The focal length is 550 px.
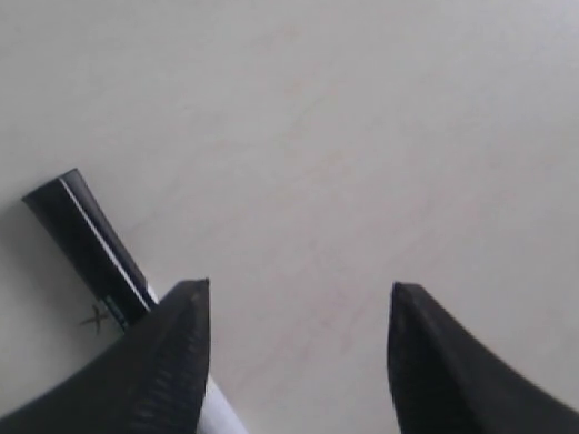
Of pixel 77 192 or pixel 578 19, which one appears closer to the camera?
pixel 77 192

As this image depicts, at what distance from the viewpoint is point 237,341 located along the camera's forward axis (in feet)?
0.619

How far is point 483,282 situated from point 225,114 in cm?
11.7

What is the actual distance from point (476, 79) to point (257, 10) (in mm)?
85

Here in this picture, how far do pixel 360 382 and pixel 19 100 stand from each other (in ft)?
0.482

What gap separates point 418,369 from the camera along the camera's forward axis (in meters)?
0.099

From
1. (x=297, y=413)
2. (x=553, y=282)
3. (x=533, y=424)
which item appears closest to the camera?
(x=533, y=424)

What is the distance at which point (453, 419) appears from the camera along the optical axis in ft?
0.268

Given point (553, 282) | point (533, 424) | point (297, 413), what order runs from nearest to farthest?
point (533, 424), point (297, 413), point (553, 282)

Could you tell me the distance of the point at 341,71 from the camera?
184 mm

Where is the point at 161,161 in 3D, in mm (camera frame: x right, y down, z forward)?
(-40, -18, 173)

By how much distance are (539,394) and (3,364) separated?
0.153m

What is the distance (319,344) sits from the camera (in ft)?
0.646

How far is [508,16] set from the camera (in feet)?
0.650

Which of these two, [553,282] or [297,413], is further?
[553,282]

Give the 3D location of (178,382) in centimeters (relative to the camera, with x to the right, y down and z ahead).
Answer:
(-1.9, 2.8, 9.6)

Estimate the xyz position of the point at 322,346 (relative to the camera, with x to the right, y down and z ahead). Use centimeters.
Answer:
(1.2, 4.6, 19.7)

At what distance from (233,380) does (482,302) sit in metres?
0.098

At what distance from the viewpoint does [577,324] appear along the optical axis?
0.226 metres

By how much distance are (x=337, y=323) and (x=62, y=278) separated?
9.2cm

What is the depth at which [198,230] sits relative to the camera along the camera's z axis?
180 millimetres

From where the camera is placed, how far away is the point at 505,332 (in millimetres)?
217

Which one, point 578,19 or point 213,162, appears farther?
point 578,19
